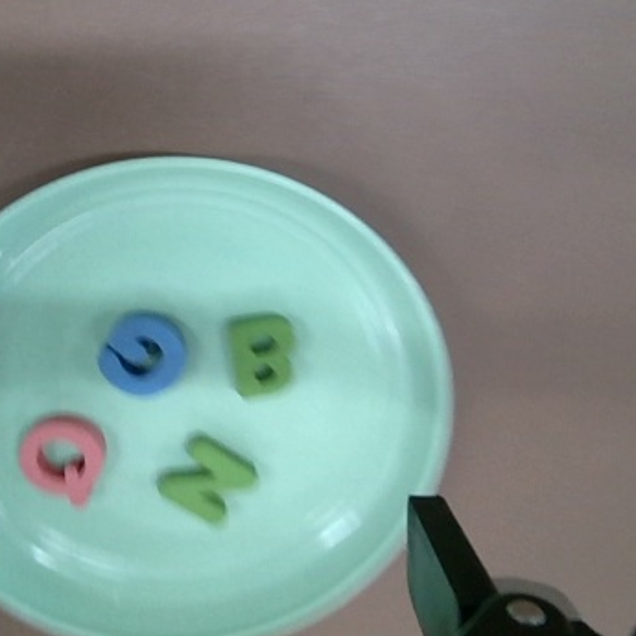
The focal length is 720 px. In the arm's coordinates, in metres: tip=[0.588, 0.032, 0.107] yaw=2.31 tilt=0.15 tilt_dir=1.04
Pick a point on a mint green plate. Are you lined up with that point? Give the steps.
Mint green plate: at (205, 242)
Spot straight below the gripper: (198, 338)
Gap right in the picture ≈ 0.004 m
Gap up in the picture ≈ 0.037 m
Picture right, in the arm's axes = (cos(yaw), sin(yaw)) = (cos(2.31), sin(2.31)) = (-0.674, 0.739)
Picture up, in the arm's axes = (-sin(yaw), cos(yaw)) = (-0.739, -0.674)
Move = gap right × picture right + gap up × picture up = 0.004 × (-0.674, 0.739) + 0.037 × (-0.739, -0.674) = (-0.030, -0.022) m
Goal = tip + move = (0.588, 0.032) + (-0.030, -0.022) = (0.558, 0.010) m
Distance to move = √((-0.030)² + (-0.022)²) = 0.037 m
Lined up (within 0.02 m)? 0.037 ≥ 0.02, so no
